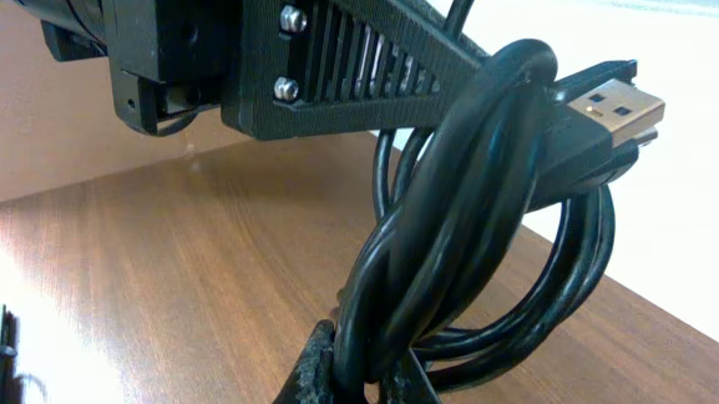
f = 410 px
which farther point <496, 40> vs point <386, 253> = point <496, 40>
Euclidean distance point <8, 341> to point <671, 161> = 86cm
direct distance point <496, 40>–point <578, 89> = 61cm
